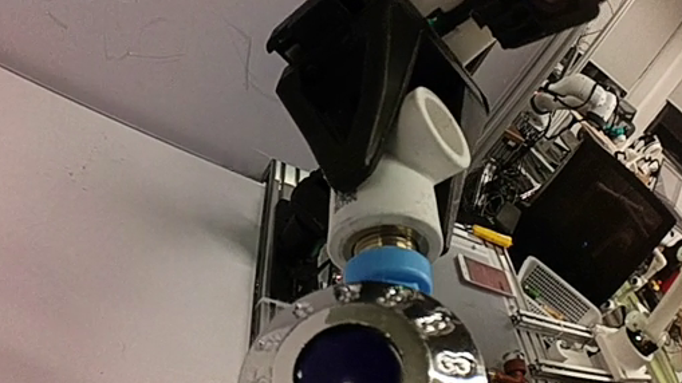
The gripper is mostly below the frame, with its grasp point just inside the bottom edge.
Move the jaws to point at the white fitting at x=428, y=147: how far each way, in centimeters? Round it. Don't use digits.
right by two centimetres and up by two centimetres

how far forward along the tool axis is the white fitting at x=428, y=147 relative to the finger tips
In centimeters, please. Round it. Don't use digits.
seven centimetres

